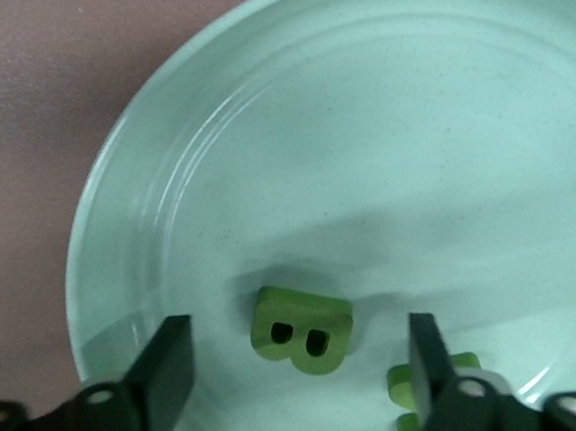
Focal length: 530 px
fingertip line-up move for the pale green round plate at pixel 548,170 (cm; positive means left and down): -7.6, -5.2
